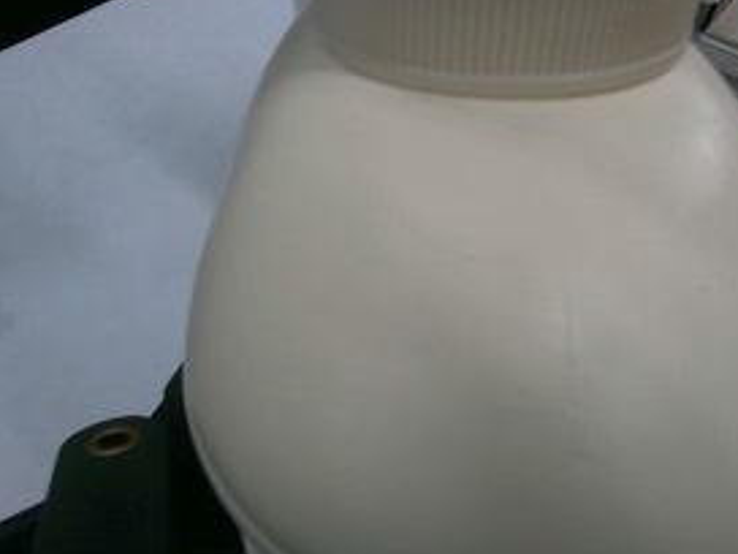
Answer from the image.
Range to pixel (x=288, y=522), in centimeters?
6.1 centimetres.
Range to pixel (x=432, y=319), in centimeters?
6.0 centimetres.
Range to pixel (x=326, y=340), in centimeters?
6.3 centimetres.
